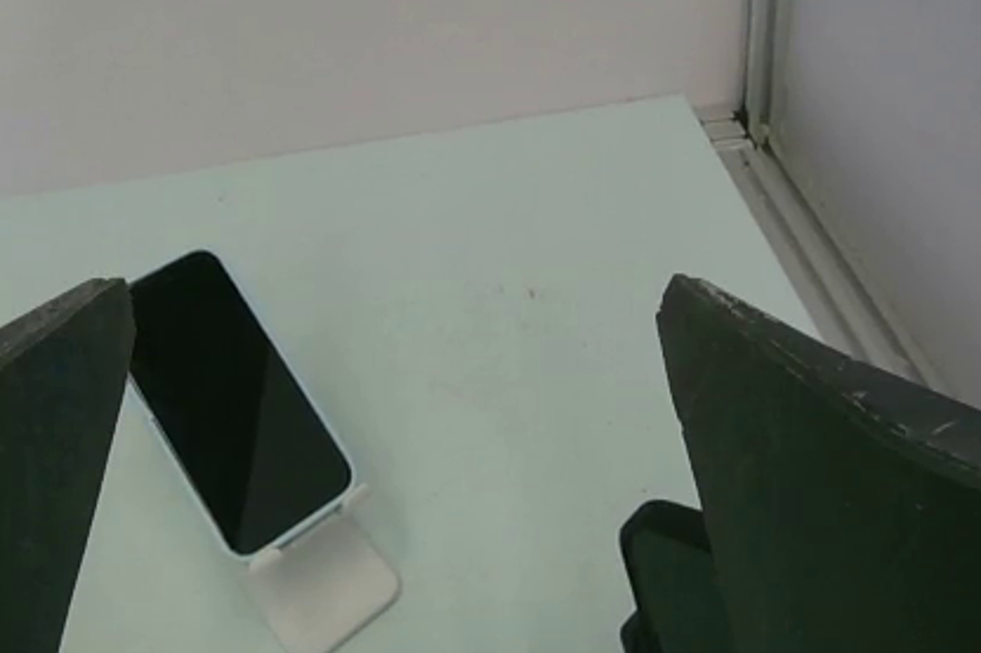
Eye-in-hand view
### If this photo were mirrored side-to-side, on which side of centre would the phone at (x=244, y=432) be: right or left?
right

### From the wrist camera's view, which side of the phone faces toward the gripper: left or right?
right

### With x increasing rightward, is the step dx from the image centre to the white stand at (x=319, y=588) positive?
no

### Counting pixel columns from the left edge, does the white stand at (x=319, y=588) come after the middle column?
no

